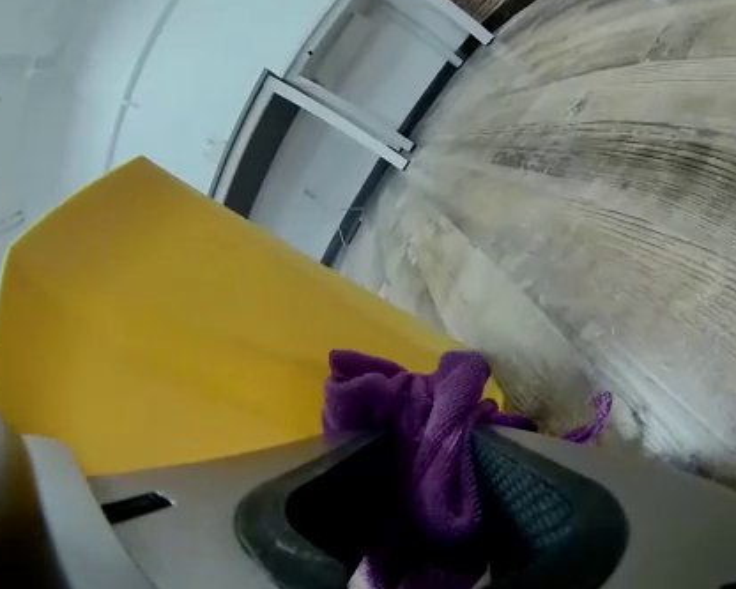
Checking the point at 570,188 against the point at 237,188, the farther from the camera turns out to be the point at 237,188.
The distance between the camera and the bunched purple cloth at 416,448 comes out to 9.2 centimetres.
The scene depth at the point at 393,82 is 152.5 centimetres.
